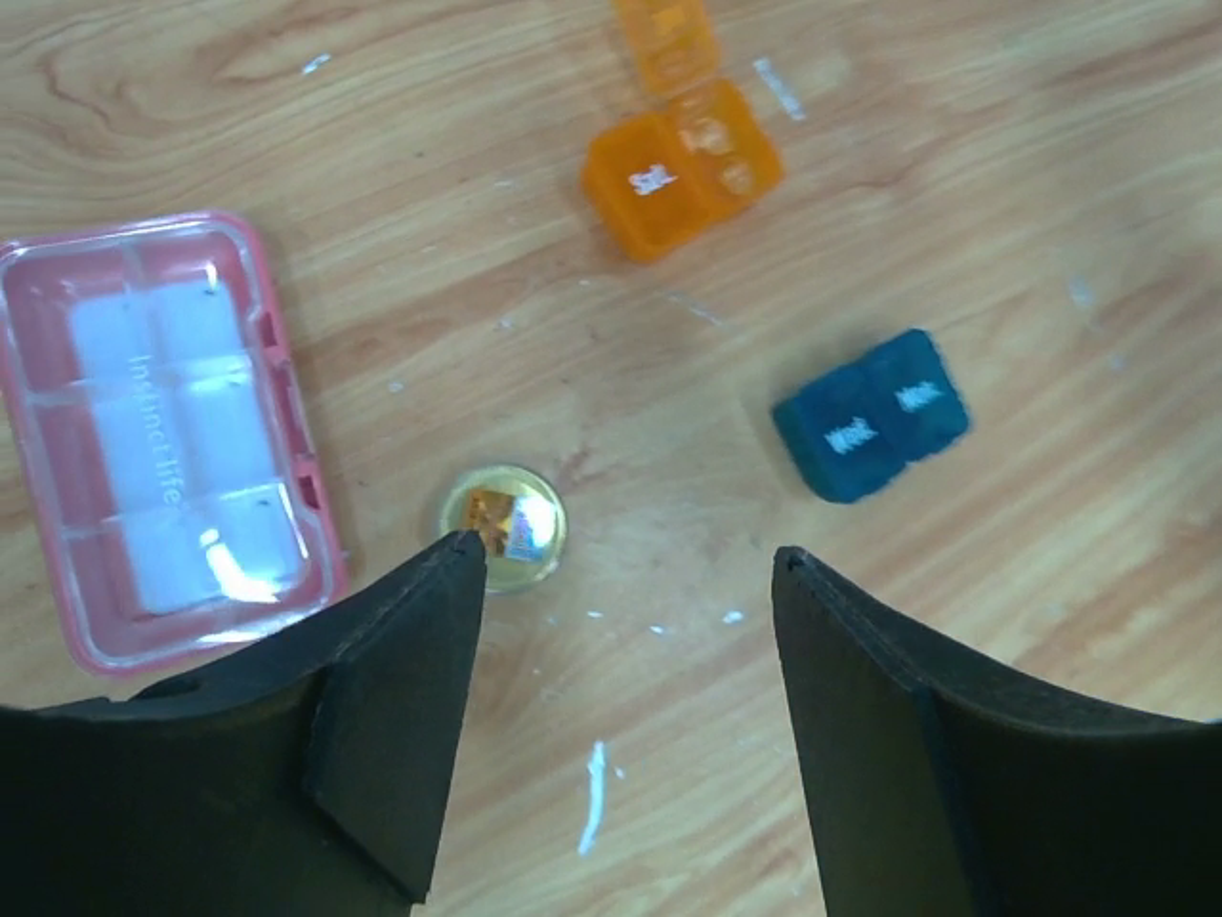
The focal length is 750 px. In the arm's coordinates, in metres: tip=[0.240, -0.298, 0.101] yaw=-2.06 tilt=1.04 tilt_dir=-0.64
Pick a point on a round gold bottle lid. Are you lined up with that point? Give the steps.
Round gold bottle lid: at (503, 501)
Where the gripper would land if lowered straight down: (559, 563)
Gap right in the image ≈ -0.018 m
Gap up in the image ≈ 0.017 m
Image right, in the arm's axes = (cos(yaw), sin(yaw)) = (cos(-2.06), sin(-2.06)) = (-0.470, -0.883)
Image up, in the arm's axes = (-sin(yaw), cos(yaw)) = (0.883, -0.470)
Move = gap right × image right + gap up × image up = -0.018 × (-0.470, -0.883) + 0.017 × (0.883, -0.470) = (0.023, 0.008) m
Goal = tip + move = (0.240, -0.298) + (0.023, 0.008) = (0.263, -0.290) m
Distance to move = √(0.023² + 0.008²) = 0.024 m
Lined up (within 0.02 m)? 0.024 ≥ 0.02, so no
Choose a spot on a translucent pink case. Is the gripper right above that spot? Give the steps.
Translucent pink case: at (149, 386)
Where the gripper would land if lowered straight down: (559, 563)
Gap right in the image ≈ -0.116 m
Gap up in the image ≈ 0.045 m
Image right, in the arm's axes = (cos(yaw), sin(yaw)) = (cos(-2.06), sin(-2.06)) = (-0.470, -0.883)
Image up, in the arm's axes = (-sin(yaw), cos(yaw)) = (0.883, -0.470)
Move = gap right × image right + gap up × image up = -0.116 × (-0.470, -0.883) + 0.045 × (0.883, -0.470) = (0.094, 0.081) m
Goal = tip + move = (0.240, -0.298) + (0.094, 0.081) = (0.334, -0.217) m
Distance to move = √(0.094² + 0.081²) = 0.124 m
Lined up (within 0.02 m)? 0.124 ≥ 0.02, so no
